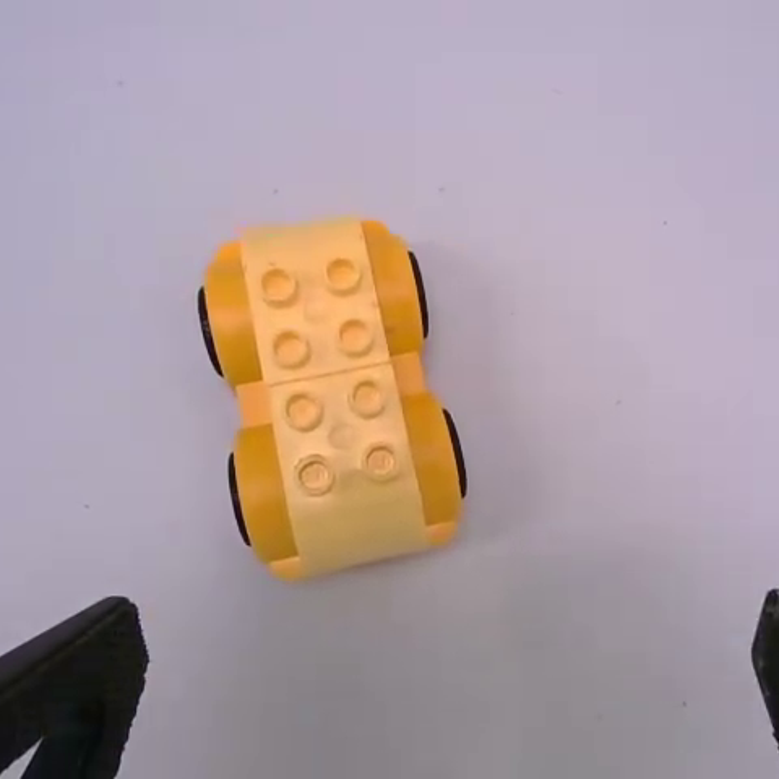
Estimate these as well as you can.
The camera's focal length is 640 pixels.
To line up with the studded yellow brick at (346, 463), the gripper must shift left.
The fingertips would come level with the black wheel at (453, 437) after a forward move of 79 millimetres.
